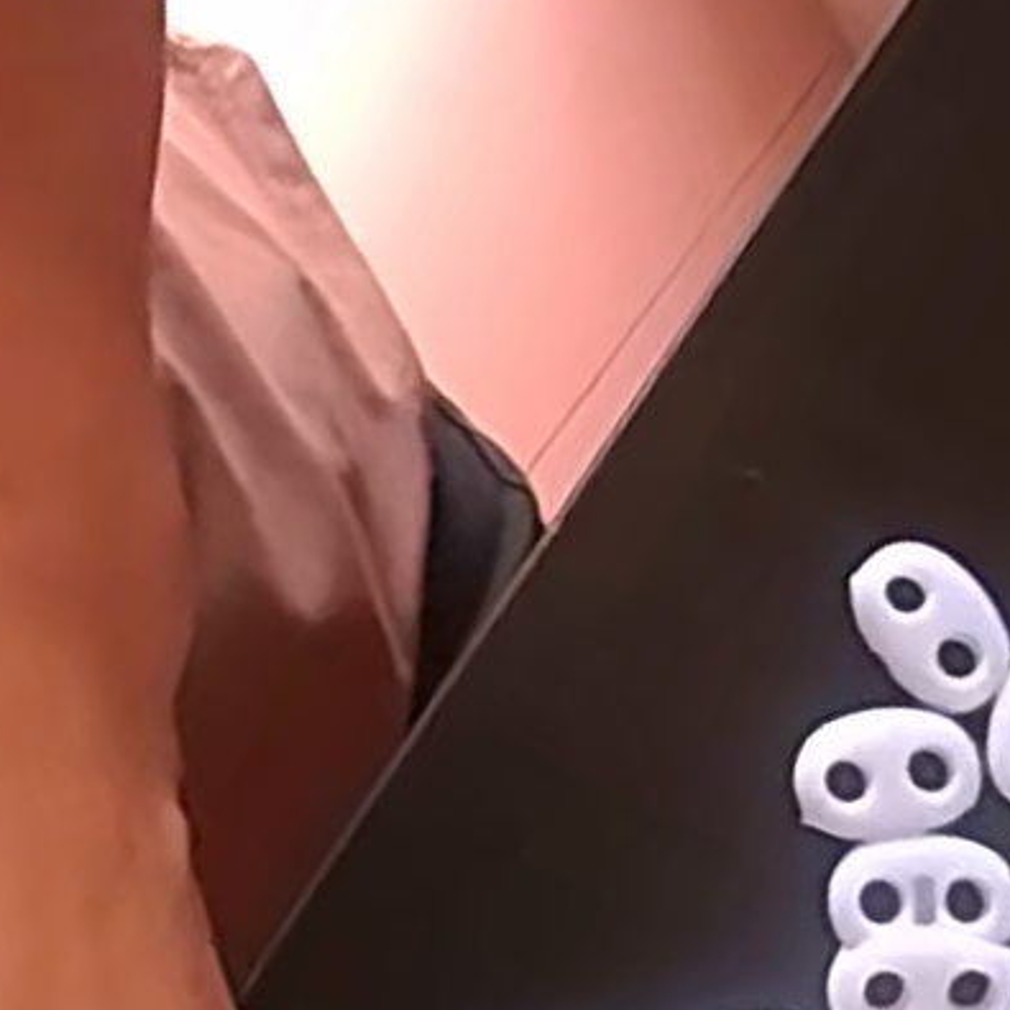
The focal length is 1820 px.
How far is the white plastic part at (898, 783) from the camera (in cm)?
22.2
